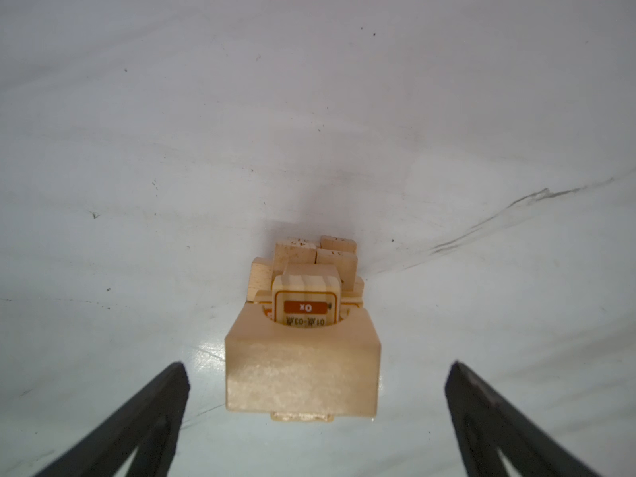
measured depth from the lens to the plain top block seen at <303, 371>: 104 mm.
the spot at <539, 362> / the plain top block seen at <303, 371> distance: 225 mm.
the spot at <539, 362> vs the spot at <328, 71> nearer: The spot at <328, 71>.
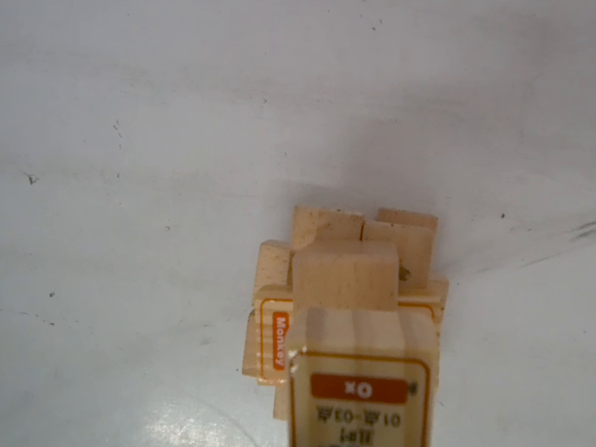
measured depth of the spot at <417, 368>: 74 mm.
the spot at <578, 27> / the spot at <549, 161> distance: 51 mm.
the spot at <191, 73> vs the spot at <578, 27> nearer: The spot at <578, 27>.
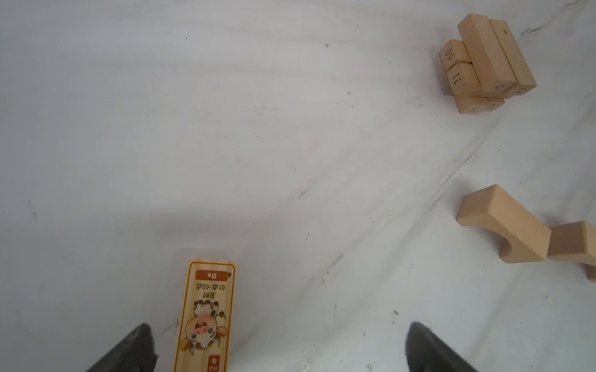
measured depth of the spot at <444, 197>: 243 mm.
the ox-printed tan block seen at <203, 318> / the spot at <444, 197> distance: 220 mm.
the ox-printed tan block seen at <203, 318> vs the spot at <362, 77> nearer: The ox-printed tan block seen at <203, 318>.
